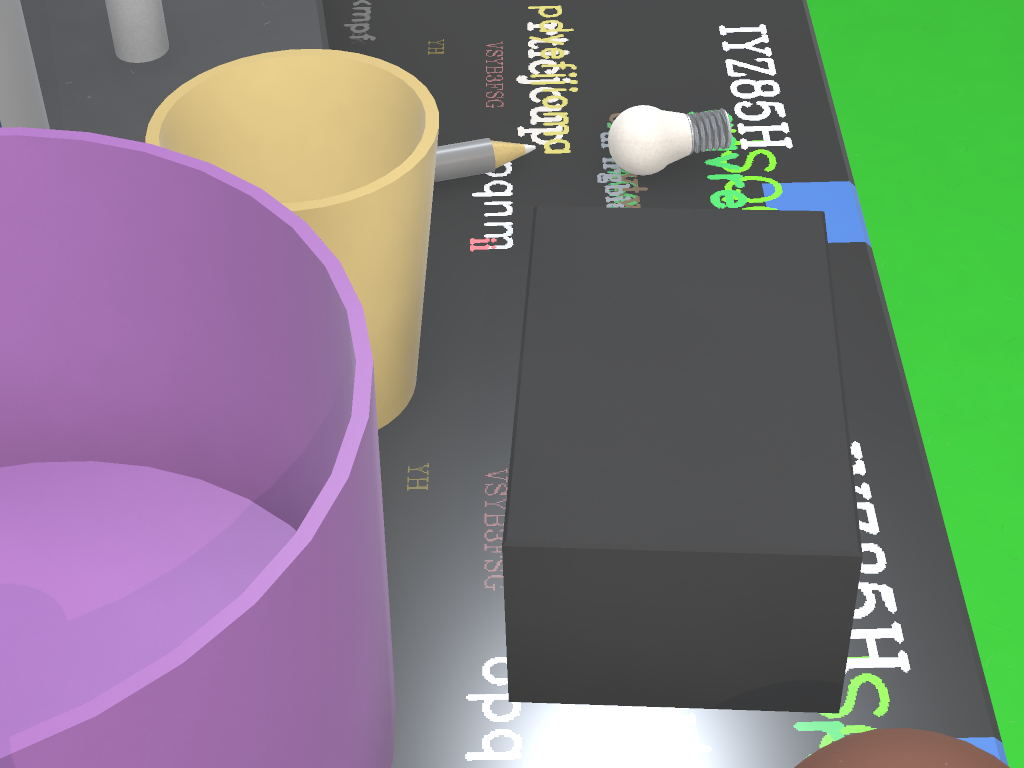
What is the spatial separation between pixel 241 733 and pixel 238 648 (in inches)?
0.76

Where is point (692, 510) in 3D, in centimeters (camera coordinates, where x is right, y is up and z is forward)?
(3.5, -2.5, 35.0)

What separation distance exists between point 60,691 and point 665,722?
12.7 centimetres

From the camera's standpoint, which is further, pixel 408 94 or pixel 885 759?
pixel 408 94

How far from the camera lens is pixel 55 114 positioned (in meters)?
0.525

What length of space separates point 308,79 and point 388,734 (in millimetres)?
162

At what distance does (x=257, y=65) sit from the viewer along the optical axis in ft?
1.397

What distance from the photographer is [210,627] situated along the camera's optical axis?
0.885ft

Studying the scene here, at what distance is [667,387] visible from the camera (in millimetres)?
377

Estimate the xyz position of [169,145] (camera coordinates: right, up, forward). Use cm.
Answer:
(-7.8, 5.4, 41.0)

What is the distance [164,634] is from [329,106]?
0.436ft

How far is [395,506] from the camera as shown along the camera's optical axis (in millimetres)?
422

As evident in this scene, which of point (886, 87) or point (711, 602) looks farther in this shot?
point (886, 87)

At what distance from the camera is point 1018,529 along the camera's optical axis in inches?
65.96

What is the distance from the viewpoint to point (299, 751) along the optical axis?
1.004 ft

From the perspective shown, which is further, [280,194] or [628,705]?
[280,194]

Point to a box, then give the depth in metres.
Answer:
(680, 465), 0.359 metres

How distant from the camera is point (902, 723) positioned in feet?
1.216
